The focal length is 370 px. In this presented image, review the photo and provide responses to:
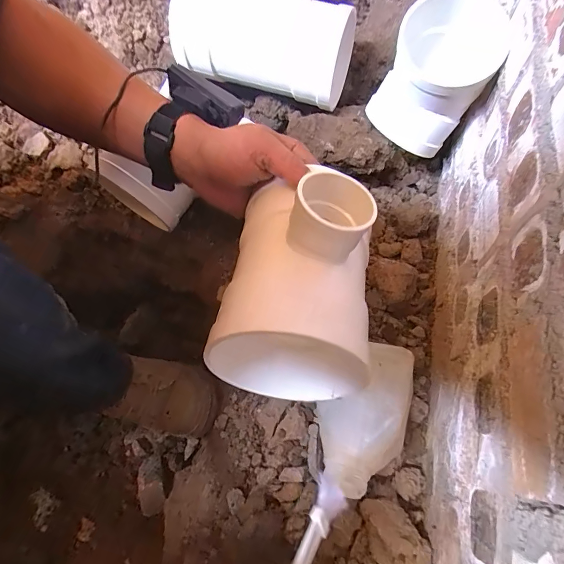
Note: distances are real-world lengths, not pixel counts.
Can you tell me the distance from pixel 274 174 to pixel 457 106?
0.924 ft

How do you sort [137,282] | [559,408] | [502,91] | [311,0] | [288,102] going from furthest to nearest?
[137,282]
[288,102]
[311,0]
[502,91]
[559,408]

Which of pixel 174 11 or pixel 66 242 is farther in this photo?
pixel 66 242

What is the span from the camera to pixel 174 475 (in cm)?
55.6

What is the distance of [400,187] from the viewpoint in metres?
0.565

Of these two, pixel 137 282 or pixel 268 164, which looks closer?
pixel 268 164

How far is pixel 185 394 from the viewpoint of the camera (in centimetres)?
58.1

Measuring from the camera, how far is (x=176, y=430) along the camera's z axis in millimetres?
563

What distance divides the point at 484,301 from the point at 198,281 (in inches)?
15.47

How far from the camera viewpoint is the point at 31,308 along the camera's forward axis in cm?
30.0

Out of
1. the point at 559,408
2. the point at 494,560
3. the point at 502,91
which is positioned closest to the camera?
the point at 559,408

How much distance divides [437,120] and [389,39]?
152 millimetres

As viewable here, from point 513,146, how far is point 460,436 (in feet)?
0.907

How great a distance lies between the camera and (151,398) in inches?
22.78

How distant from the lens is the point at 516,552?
215mm

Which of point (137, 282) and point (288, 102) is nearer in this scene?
point (288, 102)

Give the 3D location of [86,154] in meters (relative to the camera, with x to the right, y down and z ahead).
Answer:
(-0.281, -0.183, 0.547)

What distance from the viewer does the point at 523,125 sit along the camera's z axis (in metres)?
0.322

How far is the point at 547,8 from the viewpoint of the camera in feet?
1.081

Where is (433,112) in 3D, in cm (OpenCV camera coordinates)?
(18.9, -21.2, 45.2)

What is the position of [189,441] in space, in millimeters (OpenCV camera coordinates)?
(-148, 256, 591)

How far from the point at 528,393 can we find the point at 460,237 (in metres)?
0.249

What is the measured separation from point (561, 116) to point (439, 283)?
23.9cm
